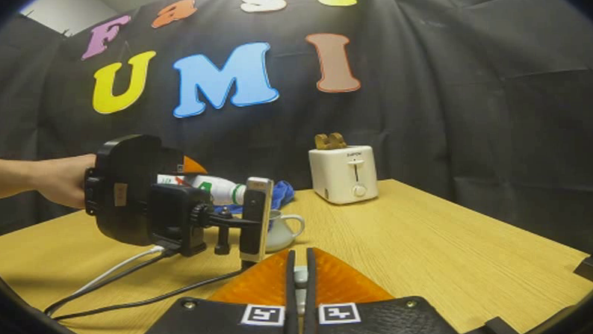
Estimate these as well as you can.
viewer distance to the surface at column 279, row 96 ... 27.4 in
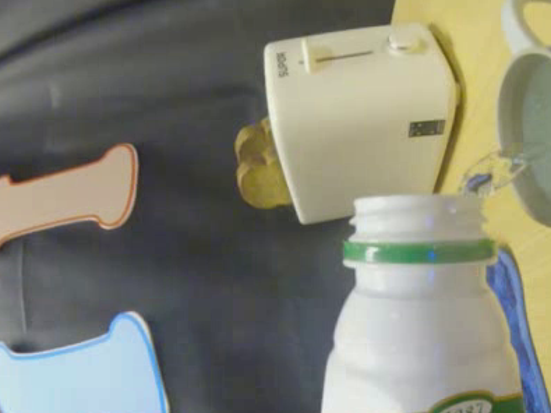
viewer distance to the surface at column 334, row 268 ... 22.4 in
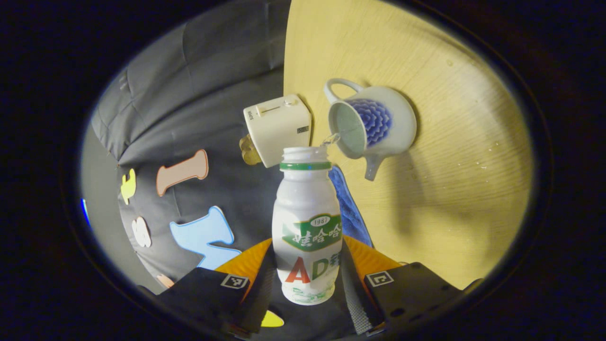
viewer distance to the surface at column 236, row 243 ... 18.1 in
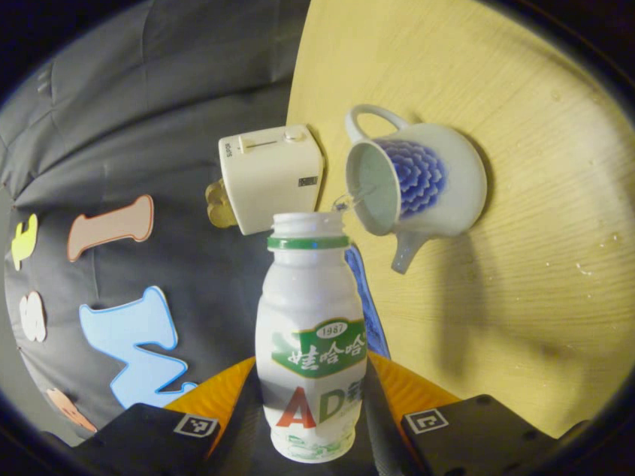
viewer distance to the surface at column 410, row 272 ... 9.1 in
